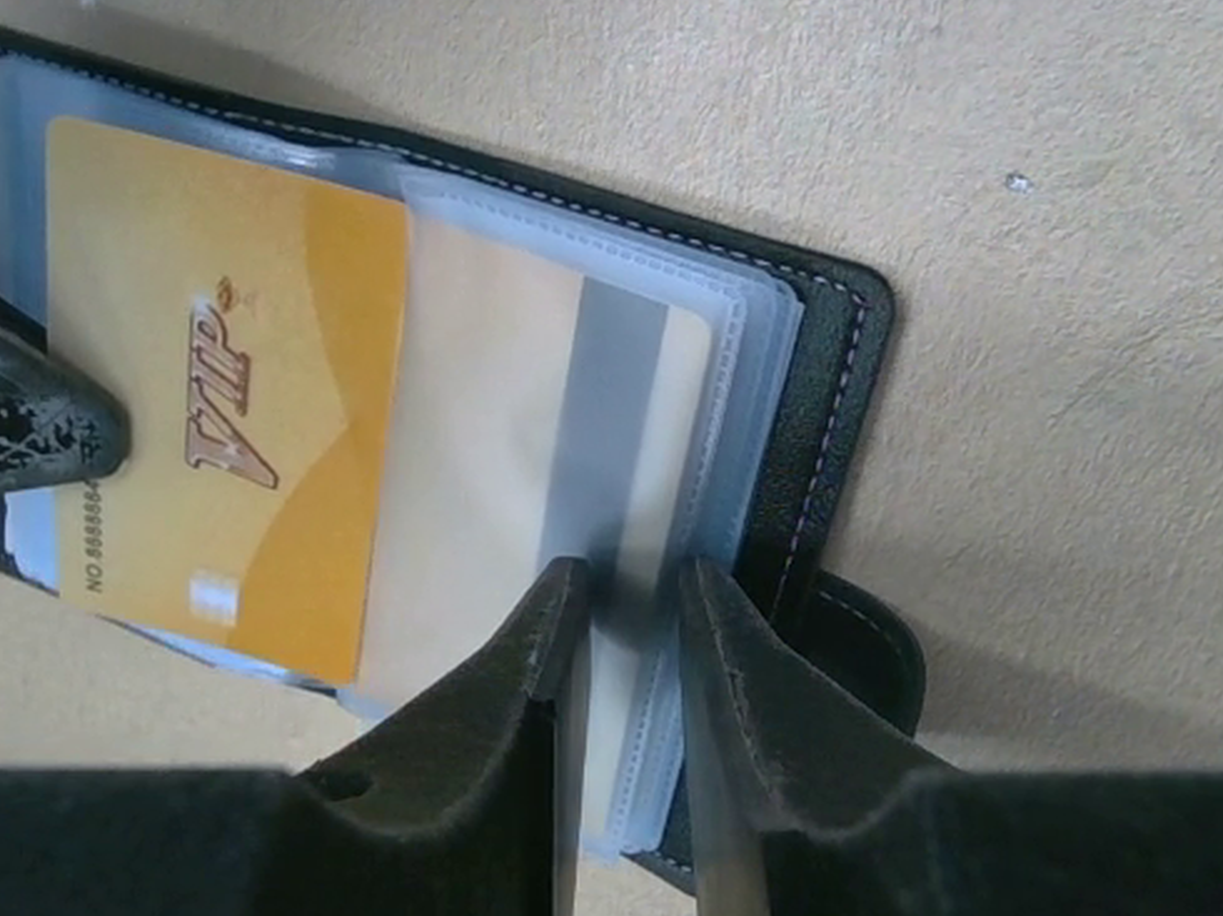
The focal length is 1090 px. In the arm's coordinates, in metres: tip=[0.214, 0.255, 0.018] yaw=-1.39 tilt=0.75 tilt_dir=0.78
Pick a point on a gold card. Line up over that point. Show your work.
Gold card: pixel (223, 260)
Where the gripper would land: (640, 572)
Offset right in the image ≈ -0.061 m
Offset up in the image ≈ 0.042 m
Image right, in the arm's axes = (cos(yaw), sin(yaw)) = (cos(-1.39), sin(-1.39)) = (0.180, -0.984)
Image up, in the arm's axes = (-sin(yaw), cos(yaw)) = (0.984, 0.180)
Move = offset right * image right + offset up * image up = -0.061 * (0.180, -0.984) + 0.042 * (0.984, 0.180) = (0.030, 0.068) m
New position = tip + move = (0.214, 0.255) + (0.030, 0.068) = (0.244, 0.323) m
Length of the move = sqrt(0.030^2 + 0.068^2) = 0.074 m
Lined up before moving (within 0.02 m)? 0.074 >= 0.02, so no
